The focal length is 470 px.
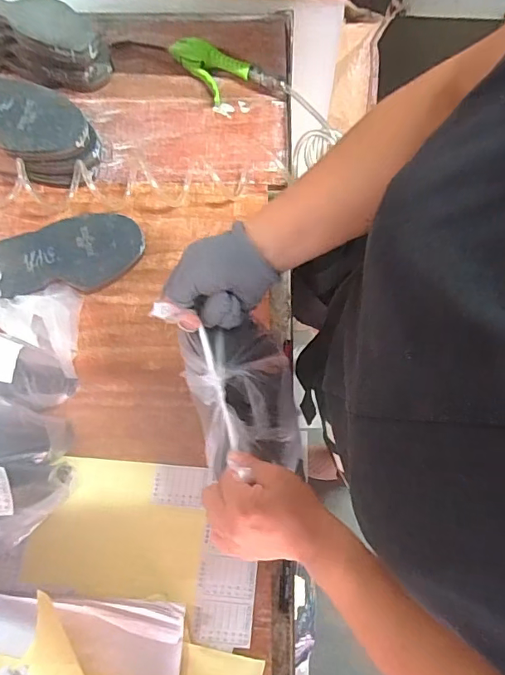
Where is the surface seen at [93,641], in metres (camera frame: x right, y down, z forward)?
(-0.180, 0.345, 0.512)

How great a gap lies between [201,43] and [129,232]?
0.321 metres

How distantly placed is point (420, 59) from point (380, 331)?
52.43 inches

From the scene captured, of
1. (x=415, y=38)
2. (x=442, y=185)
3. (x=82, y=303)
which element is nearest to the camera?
(x=442, y=185)

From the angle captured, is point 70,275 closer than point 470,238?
No

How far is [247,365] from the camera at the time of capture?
0.435 metres

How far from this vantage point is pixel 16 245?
661mm

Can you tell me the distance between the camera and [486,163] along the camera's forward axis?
0.203 meters

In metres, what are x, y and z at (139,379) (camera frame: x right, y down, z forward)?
(-0.146, 0.058, 0.620)

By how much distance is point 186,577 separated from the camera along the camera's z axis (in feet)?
1.756

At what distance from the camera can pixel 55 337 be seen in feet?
2.018

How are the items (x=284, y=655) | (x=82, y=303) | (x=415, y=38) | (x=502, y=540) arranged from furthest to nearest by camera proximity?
(x=415, y=38), (x=82, y=303), (x=284, y=655), (x=502, y=540)

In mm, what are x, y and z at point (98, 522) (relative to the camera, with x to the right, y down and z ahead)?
(-188, 228, 567)

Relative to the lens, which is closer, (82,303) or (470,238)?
(470,238)

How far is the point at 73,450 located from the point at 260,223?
0.385m

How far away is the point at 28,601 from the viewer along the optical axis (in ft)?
1.756

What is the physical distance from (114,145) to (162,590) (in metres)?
0.616

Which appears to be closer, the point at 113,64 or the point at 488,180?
the point at 488,180

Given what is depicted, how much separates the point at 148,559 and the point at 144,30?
2.564 ft

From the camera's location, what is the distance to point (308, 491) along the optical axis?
363 mm

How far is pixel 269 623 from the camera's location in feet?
1.709

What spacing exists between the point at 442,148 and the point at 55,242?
558mm

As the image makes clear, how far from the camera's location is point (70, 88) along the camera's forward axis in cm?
75.5
